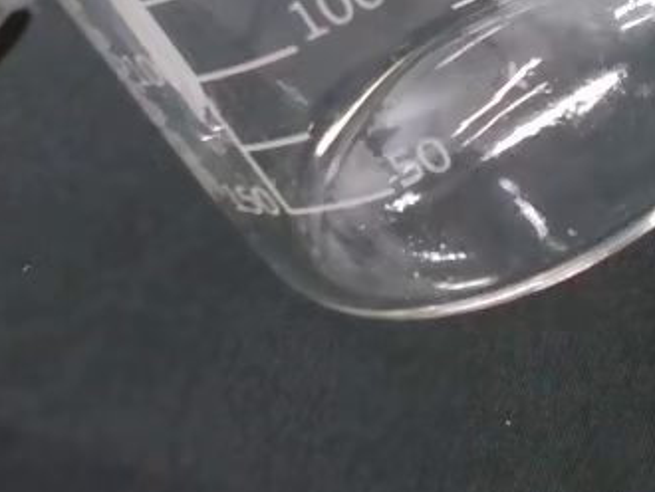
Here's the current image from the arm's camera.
the depth at pixel (128,165) in metres?
0.279 m
the depth at pixel (36,153) in metres?
0.290 m
the depth at pixel (72,286) in metres?
0.256 m
the depth at pixel (386,310) in metres?
0.231 m
